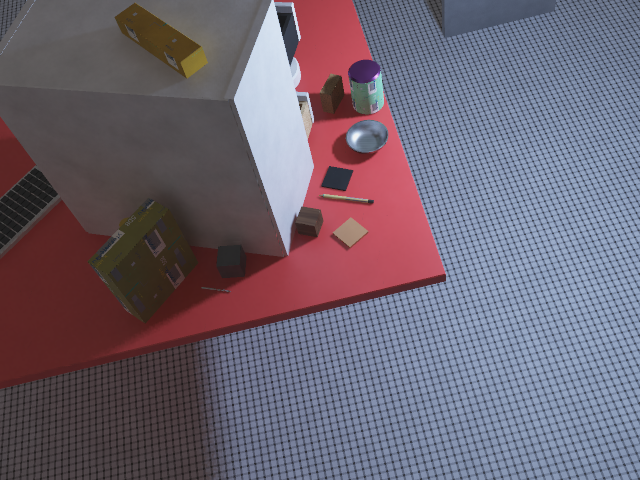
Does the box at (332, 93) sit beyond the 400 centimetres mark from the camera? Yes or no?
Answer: No.
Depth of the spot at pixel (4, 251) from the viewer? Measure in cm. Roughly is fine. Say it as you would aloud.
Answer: One hundred sixty-two centimetres.
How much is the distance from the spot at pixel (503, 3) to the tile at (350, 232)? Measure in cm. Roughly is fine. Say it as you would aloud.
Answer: One hundred sixty-six centimetres.
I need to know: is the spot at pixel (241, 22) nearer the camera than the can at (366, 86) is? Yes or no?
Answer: Yes.
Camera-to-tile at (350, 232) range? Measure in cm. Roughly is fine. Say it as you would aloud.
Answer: One hundred fifty-two centimetres.
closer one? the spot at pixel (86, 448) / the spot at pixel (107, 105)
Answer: The spot at pixel (107, 105).
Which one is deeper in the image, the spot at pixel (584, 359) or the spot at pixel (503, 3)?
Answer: The spot at pixel (503, 3).
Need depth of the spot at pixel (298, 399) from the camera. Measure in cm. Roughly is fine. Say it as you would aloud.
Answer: Two hundred thirteen centimetres.
